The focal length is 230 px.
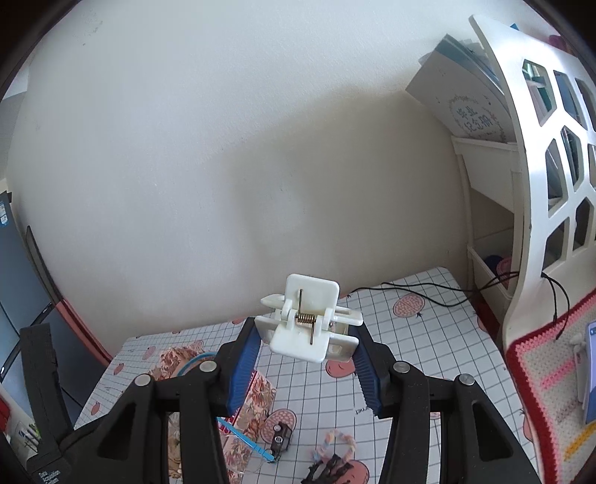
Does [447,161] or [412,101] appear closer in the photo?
[412,101]

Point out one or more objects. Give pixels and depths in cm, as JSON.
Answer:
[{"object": "white spring clip", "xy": [308, 324], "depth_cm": 10.4}]

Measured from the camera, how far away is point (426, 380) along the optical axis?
65mm

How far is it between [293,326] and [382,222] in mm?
452

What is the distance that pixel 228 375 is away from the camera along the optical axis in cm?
7.4

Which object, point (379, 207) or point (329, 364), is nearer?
point (329, 364)

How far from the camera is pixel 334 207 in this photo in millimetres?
494

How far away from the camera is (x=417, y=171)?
42.3 centimetres

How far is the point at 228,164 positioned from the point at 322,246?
0.293 m

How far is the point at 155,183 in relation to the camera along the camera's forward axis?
510 millimetres

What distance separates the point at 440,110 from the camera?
0.297 m

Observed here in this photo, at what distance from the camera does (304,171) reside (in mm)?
461

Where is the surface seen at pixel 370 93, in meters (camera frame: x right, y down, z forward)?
(0.140, -0.344, 0.355)

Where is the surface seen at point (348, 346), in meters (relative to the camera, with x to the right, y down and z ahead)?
(0.022, 0.039, 0.100)

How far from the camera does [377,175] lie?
0.444m

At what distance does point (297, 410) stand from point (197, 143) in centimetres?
59.6

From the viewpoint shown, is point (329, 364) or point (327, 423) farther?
point (329, 364)

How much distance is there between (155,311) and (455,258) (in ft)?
3.423
